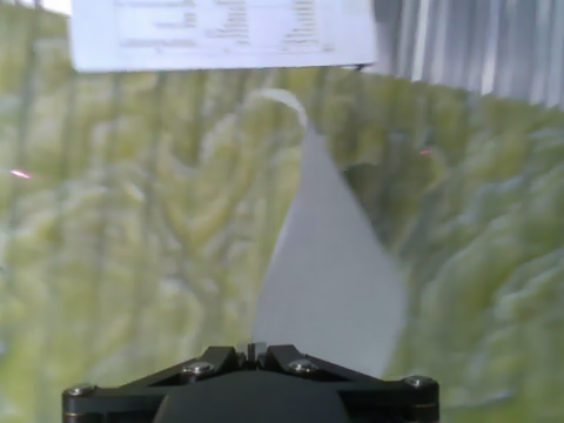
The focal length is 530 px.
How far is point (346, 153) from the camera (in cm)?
54.4
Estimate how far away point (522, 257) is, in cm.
57.1
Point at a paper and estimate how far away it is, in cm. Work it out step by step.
Pixel: (134, 34)
Endpoints: (71, 36), (375, 36)
Size in the image = 375 - 71 = 304 px
Real size ≈ 30.1 cm
Depth = focal length * real size / size in the image = 530 * 30.1 / 304 = 52.5 cm
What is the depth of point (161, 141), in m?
0.516
